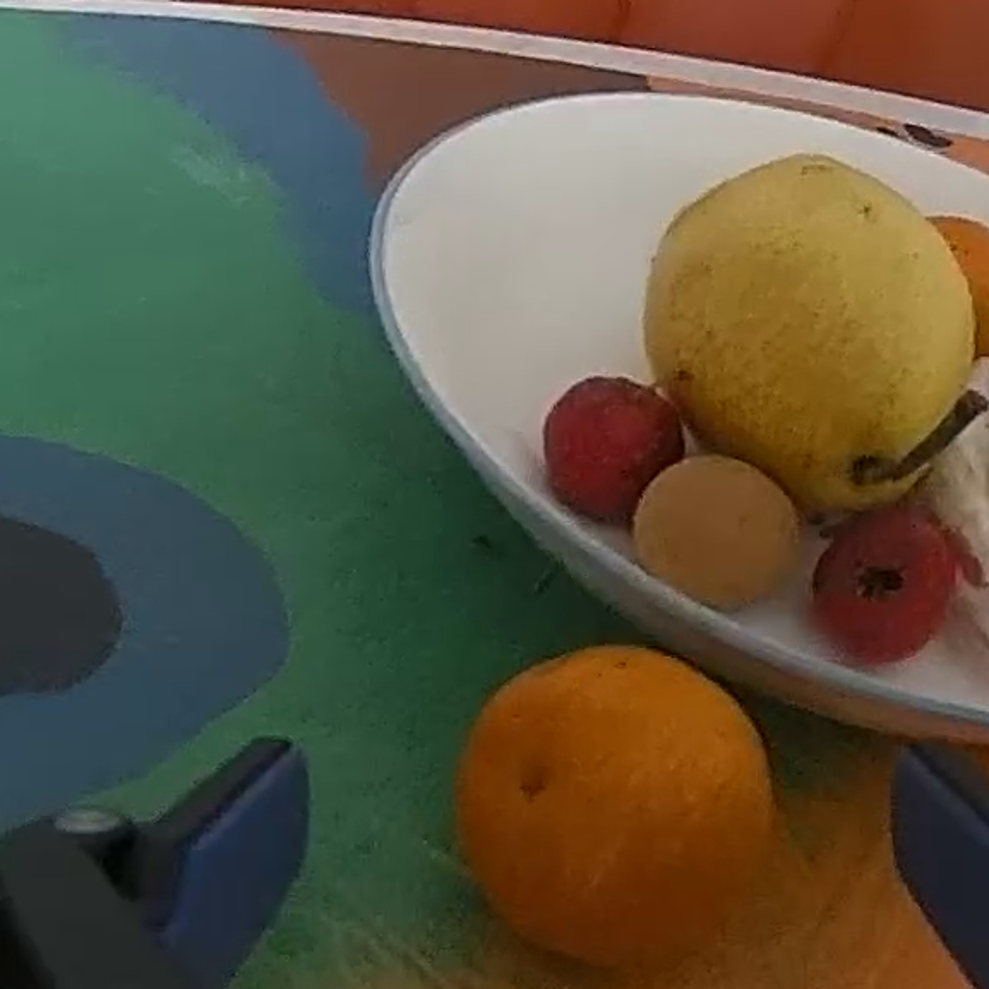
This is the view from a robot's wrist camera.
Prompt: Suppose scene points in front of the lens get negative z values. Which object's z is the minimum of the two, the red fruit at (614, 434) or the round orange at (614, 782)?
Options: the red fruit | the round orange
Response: the red fruit

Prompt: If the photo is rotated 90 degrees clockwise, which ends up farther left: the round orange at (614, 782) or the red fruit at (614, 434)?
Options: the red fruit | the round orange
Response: the round orange

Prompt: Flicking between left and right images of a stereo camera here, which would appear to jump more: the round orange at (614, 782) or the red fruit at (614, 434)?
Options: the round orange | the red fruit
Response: the round orange

